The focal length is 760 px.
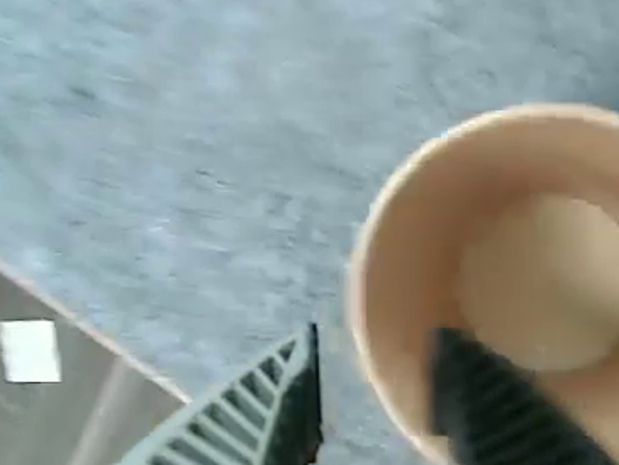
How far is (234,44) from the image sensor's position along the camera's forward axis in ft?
0.822

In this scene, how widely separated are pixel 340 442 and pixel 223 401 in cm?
15.1

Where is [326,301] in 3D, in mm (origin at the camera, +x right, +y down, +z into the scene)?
(5, 22, 247)

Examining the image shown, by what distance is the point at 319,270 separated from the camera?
0.811ft

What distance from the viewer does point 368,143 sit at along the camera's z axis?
0.776 feet

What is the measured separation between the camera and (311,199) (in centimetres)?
24.6

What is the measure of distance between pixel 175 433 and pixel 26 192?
209 mm

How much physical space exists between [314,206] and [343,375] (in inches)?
2.19

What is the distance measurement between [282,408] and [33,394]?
1.157 m

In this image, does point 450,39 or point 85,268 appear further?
point 85,268

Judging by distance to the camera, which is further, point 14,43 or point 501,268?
point 14,43

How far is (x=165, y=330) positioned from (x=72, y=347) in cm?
92.2

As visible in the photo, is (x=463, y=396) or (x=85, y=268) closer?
(x=463, y=396)

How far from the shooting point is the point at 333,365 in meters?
0.248

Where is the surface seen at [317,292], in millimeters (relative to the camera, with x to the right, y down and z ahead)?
(3, 20, 248)

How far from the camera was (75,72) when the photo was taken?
27.5 cm

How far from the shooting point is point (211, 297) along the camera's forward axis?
264mm

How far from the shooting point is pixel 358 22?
0.234 m

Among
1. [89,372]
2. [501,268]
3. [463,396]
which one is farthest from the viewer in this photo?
[89,372]

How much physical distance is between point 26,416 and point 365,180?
107.6cm

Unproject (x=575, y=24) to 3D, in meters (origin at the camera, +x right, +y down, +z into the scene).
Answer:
(0.074, -0.058, 0.209)

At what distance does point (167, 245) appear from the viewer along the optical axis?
26.9 cm

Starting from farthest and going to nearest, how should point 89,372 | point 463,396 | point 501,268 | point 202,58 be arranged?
point 89,372, point 202,58, point 501,268, point 463,396
